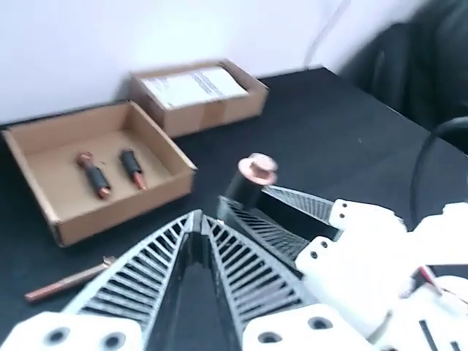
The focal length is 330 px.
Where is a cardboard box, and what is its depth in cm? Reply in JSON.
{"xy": [44, 146], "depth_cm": 37.4}
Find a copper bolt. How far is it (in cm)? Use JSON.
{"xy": [85, 276], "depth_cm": 28.6}
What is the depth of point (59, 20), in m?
0.395
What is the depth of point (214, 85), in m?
0.505
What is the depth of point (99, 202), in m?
0.344
